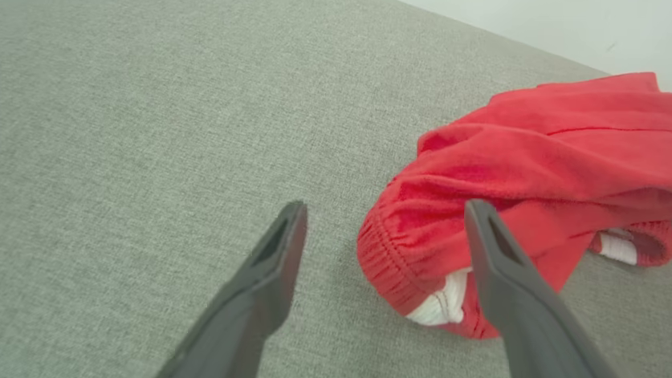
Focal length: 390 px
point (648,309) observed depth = 17.8 centimetres
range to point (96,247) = 17.0 centimetres
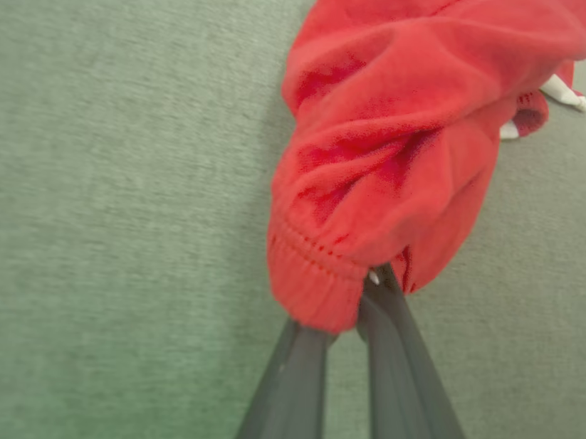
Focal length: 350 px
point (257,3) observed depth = 17.4 centimetres
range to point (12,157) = 11.1 centimetres
